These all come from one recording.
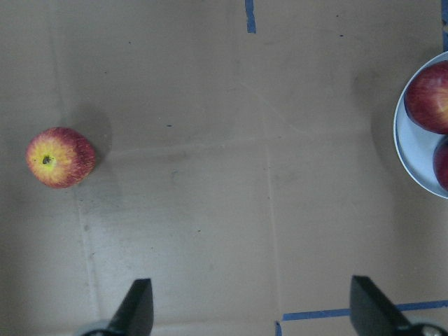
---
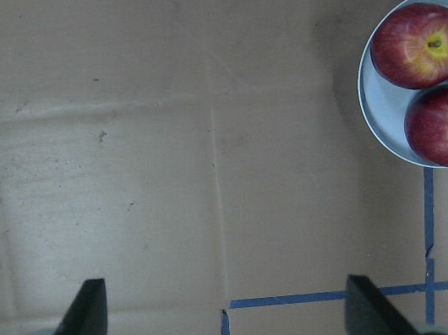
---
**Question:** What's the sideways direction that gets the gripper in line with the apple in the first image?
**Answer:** left

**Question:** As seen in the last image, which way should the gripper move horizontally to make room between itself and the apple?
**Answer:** left

